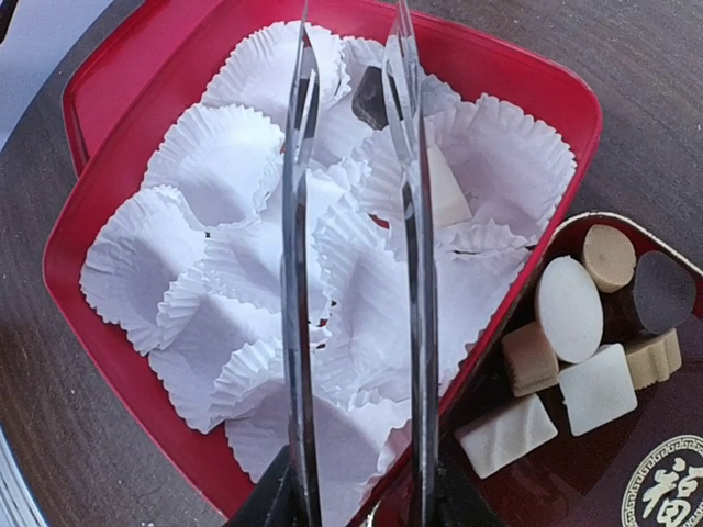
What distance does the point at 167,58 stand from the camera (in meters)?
0.145

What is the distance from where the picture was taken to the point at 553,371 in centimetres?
11.2

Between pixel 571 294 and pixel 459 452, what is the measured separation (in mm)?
75

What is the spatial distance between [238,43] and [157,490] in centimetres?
25.2

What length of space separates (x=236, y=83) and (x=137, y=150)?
0.063 meters

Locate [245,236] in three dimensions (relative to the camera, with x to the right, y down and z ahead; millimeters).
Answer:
(-50, -11, 164)

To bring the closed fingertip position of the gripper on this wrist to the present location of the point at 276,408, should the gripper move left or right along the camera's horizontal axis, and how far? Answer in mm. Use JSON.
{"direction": "left", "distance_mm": 37}

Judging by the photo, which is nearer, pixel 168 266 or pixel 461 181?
pixel 461 181

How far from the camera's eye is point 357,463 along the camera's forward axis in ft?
0.453

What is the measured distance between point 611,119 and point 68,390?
36.3 cm

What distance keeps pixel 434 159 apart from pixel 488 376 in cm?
8.6

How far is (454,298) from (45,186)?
1.126 feet

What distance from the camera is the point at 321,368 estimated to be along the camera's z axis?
0.432 ft

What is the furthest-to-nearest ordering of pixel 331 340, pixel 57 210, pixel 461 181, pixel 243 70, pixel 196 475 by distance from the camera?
1. pixel 57 210
2. pixel 243 70
3. pixel 461 181
4. pixel 331 340
5. pixel 196 475

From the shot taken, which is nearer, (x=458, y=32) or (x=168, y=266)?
(x=458, y=32)

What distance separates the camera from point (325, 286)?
0.477ft

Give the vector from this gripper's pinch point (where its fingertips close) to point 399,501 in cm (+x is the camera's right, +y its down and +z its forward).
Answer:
(1.6, 4.3, 3.7)

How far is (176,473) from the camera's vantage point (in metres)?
0.160

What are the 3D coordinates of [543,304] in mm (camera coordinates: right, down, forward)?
(66, 16, 121)

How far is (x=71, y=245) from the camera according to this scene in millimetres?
152

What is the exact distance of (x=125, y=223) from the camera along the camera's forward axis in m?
0.178

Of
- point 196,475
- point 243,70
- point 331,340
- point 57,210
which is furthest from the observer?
point 57,210

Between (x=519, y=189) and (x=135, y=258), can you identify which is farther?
(x=135, y=258)

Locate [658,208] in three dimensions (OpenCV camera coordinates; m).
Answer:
(0.142, -0.025, 0.134)

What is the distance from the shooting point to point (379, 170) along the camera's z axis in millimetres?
143

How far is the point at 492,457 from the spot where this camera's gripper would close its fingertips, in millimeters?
55

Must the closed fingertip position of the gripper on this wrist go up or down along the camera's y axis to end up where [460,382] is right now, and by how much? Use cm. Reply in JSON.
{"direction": "up", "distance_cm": 2.4}
